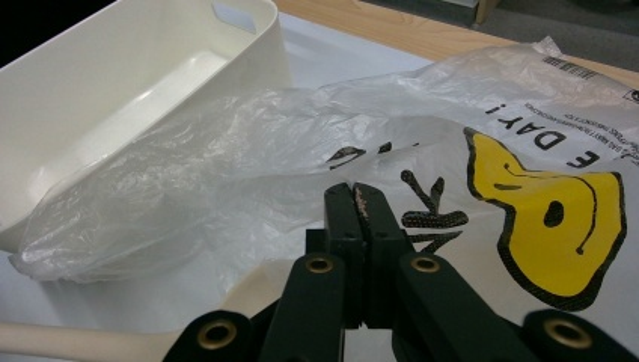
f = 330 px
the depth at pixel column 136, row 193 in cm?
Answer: 22.7
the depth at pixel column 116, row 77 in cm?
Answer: 36.9
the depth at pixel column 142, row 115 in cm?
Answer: 37.3
